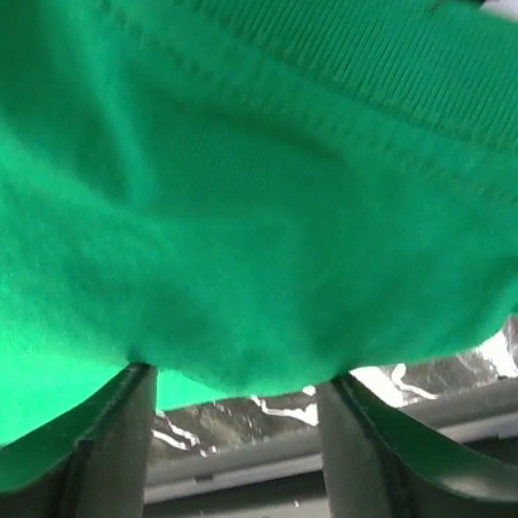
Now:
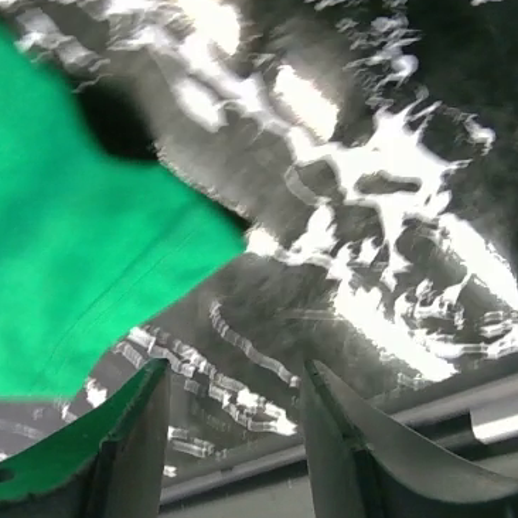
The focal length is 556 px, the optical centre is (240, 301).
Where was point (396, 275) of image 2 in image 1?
out of view
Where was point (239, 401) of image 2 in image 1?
hidden
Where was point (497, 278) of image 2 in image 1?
out of view
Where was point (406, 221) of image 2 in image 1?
out of view
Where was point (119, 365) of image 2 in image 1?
hidden
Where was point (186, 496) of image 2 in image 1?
[143, 507]
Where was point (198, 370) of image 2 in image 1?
hidden
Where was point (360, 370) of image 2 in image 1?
hidden
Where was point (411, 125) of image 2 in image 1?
out of view
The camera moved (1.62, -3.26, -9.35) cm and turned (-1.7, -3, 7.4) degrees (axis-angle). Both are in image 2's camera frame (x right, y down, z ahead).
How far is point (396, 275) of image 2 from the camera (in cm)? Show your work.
Match in image 1: out of view, so can't triangulate
Depth ≈ 18.1 cm
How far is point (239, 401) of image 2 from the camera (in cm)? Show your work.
Match in image 1: hidden, so can't triangulate
Depth ≈ 26.2 cm
